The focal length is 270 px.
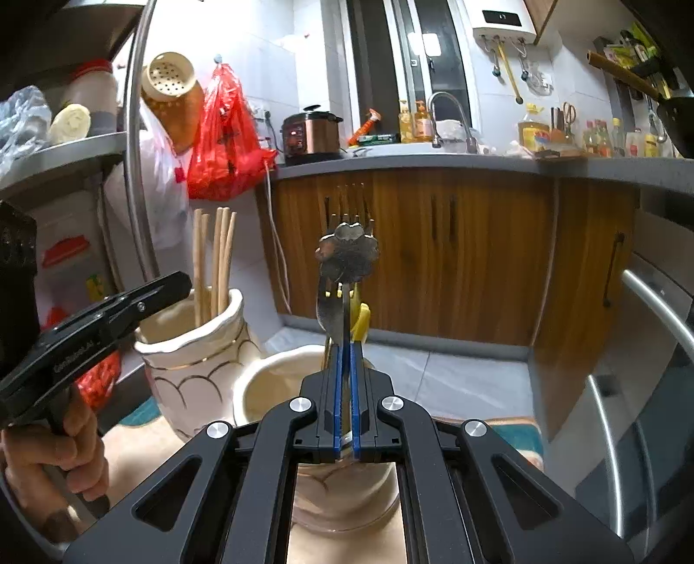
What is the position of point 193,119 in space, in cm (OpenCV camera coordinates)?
(-56.9, -61.7, 72.1)

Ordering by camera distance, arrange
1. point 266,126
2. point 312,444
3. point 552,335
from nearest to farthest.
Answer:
point 312,444 < point 552,335 < point 266,126

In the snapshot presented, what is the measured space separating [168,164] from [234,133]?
32.3 cm

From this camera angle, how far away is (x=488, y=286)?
2.862ft

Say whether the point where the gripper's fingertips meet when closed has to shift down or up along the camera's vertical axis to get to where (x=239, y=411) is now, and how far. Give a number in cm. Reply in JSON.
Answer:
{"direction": "down", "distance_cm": 2.6}

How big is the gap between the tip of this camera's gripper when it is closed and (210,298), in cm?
10.6

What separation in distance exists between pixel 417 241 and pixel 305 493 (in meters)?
0.903

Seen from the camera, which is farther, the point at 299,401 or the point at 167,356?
the point at 167,356

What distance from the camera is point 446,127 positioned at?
116.4cm

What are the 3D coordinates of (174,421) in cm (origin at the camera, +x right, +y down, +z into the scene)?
(-10.8, 8.4, 12.6)

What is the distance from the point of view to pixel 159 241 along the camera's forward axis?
64.3 cm

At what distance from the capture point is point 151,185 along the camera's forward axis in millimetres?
500

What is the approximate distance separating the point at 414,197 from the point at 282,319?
0.906m

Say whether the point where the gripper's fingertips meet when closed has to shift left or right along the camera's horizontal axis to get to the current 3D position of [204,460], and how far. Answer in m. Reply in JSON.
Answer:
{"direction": "left", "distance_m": 0.039}

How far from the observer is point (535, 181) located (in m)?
0.662

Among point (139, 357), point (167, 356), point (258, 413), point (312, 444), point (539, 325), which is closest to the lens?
point (312, 444)

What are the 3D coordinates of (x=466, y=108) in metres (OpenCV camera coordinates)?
(0.686, -1.029, 1.175)

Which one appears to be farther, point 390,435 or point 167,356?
point 167,356

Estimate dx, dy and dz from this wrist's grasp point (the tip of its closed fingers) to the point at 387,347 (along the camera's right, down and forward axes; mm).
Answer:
(179, 236, 1043)

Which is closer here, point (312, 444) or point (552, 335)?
point (312, 444)

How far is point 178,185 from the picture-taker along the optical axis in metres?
0.630

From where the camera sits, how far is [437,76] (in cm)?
115.7

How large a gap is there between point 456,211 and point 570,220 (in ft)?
1.287

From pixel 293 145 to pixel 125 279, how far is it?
86.3 centimetres

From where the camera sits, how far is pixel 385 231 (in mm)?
956

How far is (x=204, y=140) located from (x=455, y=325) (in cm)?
117.7

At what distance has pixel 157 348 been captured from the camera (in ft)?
0.365
